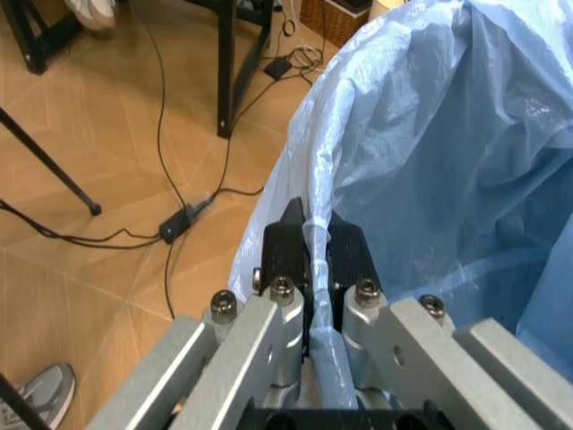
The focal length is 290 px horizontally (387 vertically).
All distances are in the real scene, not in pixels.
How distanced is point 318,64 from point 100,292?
142.2 cm

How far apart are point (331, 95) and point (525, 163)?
0.12 m

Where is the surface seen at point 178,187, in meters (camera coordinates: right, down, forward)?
(-0.397, -0.083, 1.077)

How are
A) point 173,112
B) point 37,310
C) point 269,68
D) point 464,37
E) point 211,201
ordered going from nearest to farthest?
point 464,37, point 37,310, point 211,201, point 173,112, point 269,68

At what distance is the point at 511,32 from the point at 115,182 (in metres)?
1.16

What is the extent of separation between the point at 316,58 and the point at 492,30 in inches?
69.21

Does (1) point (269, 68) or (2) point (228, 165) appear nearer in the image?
(2) point (228, 165)

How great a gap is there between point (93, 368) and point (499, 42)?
91.2 cm

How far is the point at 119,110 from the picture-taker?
4.038 feet

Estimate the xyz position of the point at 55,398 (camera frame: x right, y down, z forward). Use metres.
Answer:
(-0.523, 0.308, 0.651)

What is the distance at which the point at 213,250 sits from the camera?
3.184ft

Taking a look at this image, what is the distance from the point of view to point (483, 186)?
17.4 centimetres

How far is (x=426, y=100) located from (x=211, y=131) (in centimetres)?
120.9

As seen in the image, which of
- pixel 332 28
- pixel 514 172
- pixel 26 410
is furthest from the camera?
pixel 332 28

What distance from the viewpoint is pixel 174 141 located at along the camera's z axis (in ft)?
3.93

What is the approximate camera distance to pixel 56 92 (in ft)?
4.00

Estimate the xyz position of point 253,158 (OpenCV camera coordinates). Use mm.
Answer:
(-131, -188, 1225)

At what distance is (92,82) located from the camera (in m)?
1.29

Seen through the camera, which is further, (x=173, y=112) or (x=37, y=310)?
(x=173, y=112)

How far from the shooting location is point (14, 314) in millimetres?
762

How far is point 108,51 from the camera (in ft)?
4.69

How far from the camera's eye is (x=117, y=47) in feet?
4.79

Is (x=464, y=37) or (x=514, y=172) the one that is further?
(x=514, y=172)
